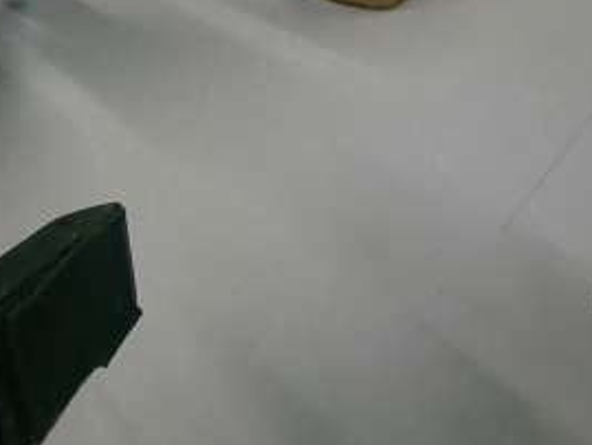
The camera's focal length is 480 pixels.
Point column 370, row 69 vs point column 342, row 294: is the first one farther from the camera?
Yep.
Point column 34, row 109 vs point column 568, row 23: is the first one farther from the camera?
Yep.
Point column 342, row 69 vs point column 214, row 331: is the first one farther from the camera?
Yep.
